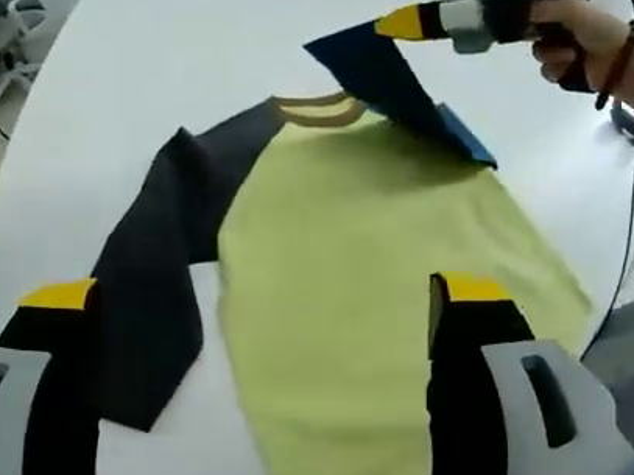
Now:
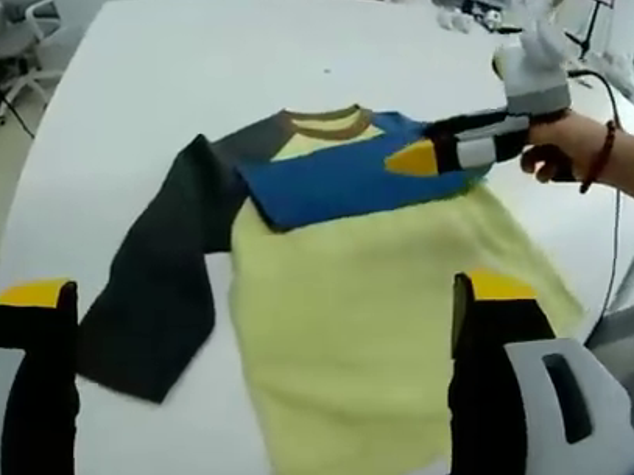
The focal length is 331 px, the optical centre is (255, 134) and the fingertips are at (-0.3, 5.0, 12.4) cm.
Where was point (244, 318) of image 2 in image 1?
[234, 334]
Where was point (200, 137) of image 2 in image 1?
[182, 131]
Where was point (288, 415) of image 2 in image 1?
[283, 437]
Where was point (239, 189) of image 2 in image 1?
[226, 187]
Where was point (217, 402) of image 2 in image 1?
[209, 428]
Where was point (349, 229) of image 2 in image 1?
[344, 227]
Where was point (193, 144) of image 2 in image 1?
[175, 138]
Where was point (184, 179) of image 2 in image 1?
[166, 179]
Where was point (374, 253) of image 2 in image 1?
[370, 252]
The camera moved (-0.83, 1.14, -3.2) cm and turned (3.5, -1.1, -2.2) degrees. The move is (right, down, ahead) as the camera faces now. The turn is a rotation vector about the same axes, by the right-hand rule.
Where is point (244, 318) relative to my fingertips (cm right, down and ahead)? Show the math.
In image 1: (234, 334)
Lens distortion: too large to triangulate
Depth ≈ 23.4 cm
Right of the camera ≈ -0.9 cm
Down from the camera ≈ 14.7 cm
From the fingertips = (right, down, depth) - fingertips = (-0.9, 14.7, 23.4) - (-0.3, 5.0, 12.4) = (-0.6, 9.7, 11.0) cm
Between the fingers? no
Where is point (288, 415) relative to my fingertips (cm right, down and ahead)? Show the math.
In image 1: (283, 437)
Lens distortion: too large to triangulate
Depth ≈ 17.1 cm
Right of the camera ≈ 2.4 cm
Down from the camera ≈ 20.0 cm
From the fingertips = (right, down, depth) - fingertips = (2.4, 20.0, 17.1) - (-0.3, 5.0, 12.4) = (2.7, 15.0, 4.7) cm
Between the fingers? no
